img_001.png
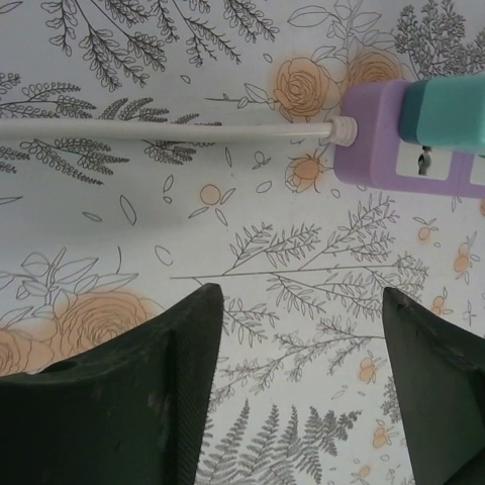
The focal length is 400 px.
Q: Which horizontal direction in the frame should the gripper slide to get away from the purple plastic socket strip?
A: left
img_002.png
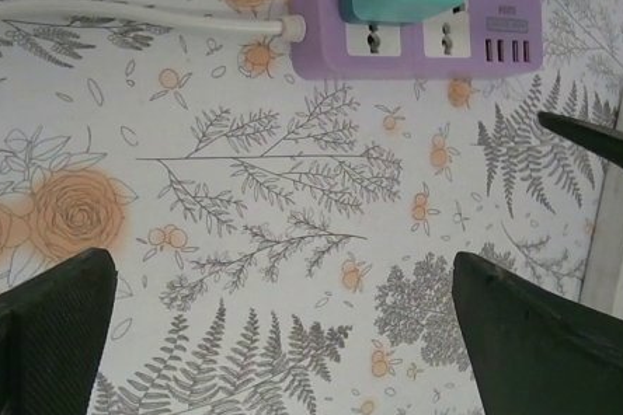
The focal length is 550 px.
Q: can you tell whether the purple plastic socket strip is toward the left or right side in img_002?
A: right
